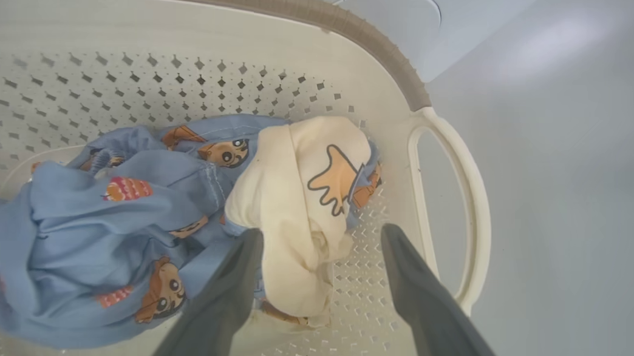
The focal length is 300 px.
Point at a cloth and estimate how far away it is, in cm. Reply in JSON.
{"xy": [292, 194], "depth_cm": 15.6}
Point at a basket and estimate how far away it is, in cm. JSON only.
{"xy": [73, 65], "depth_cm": 15.3}
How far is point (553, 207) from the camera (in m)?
0.41
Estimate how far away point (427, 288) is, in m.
0.07
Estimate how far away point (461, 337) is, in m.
0.06
